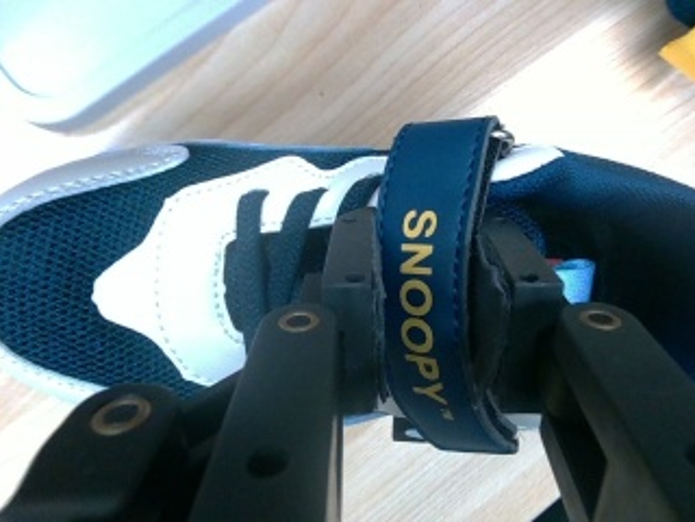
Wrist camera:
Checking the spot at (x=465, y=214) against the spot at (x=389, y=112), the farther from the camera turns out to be the spot at (x=389, y=112).
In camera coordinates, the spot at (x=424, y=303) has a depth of 89 mm.
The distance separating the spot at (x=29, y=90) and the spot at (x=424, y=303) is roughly 178 mm.
